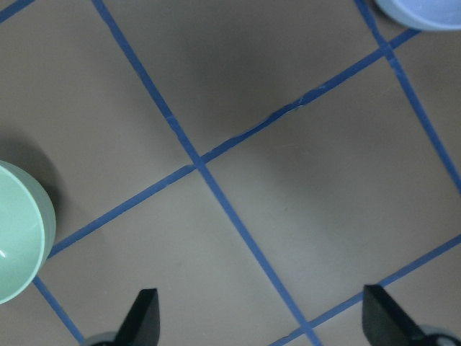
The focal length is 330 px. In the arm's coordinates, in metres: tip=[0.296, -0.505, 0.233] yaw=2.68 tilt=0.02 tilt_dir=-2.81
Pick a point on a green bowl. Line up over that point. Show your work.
Green bowl: pixel (27, 218)
Spot straight below the gripper: (242, 205)
Offset right in the picture ~ -0.239 m
Offset up in the picture ~ -0.007 m
Picture right, in the arm's axes = (cos(yaw), sin(yaw)) = (cos(2.68), sin(2.68)) = (-0.895, 0.445)
Picture up, in the arm's axes = (-sin(yaw), cos(yaw)) = (-0.445, -0.895)
Move = offset right * picture right + offset up * picture up = -0.239 * (-0.895, 0.445) + (-0.007) * (-0.445, -0.895) = (0.217, -0.100) m
Goal = tip + move = (0.296, -0.505) + (0.217, -0.100) = (0.513, -0.605) m
Distance to move = sqrt(0.217**2 + (-0.100)**2) = 0.239 m
Already lined up (within 0.02 m)? 0.239 >= 0.02, so no
